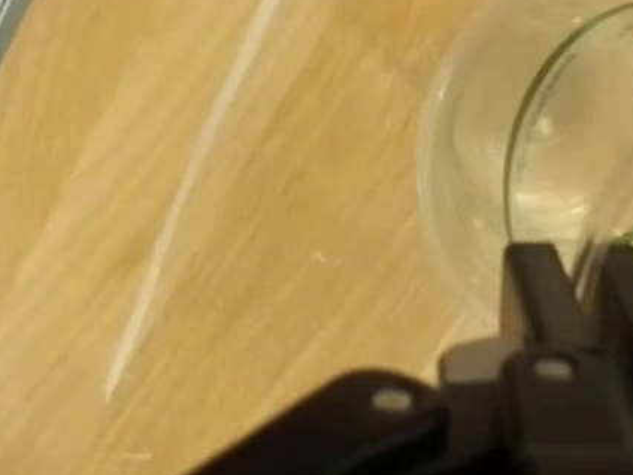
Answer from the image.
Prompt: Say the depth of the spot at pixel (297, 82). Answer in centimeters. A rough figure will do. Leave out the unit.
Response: 32

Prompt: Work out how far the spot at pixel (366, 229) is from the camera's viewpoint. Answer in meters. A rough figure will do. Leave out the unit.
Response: 0.34

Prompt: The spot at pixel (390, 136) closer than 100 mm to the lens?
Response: no

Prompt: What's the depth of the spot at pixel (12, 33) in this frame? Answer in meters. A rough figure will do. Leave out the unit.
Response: 0.31

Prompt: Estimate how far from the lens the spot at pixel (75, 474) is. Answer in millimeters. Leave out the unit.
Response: 363

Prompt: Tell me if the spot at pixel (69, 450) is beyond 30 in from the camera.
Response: no

